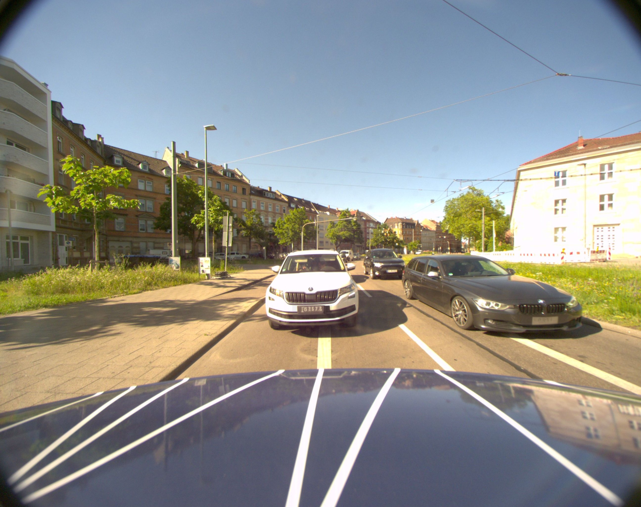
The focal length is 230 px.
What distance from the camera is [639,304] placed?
5154 mm

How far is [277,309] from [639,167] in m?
42.3

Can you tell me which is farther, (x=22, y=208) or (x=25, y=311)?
(x=22, y=208)

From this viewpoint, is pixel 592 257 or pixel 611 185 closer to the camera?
pixel 592 257

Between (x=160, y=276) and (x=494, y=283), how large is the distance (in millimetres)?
12672

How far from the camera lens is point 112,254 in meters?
36.4

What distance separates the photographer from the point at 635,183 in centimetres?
2470

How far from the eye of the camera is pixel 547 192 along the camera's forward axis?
2900cm

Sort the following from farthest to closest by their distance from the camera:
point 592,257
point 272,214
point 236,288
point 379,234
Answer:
1. point 379,234
2. point 272,214
3. point 592,257
4. point 236,288

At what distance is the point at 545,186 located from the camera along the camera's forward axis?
29.2 m

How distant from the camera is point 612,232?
85.3 ft

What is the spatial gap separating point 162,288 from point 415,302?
9927 millimetres

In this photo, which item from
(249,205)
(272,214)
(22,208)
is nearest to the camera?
(22,208)

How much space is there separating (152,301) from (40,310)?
2.34 m

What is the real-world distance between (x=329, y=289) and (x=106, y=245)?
151 feet

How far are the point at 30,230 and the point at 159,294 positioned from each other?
1030 inches

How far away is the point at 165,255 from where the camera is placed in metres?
38.3

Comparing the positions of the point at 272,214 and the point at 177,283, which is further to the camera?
the point at 272,214

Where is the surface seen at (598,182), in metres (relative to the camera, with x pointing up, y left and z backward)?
(8.63, -32.39, -26.36)

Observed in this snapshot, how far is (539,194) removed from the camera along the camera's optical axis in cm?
2950

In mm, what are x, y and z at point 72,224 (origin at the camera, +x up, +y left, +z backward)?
(3740, 29864, -26928)

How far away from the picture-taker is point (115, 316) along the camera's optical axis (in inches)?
227

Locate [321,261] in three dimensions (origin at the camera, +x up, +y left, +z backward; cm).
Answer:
(-14, 1, -561)
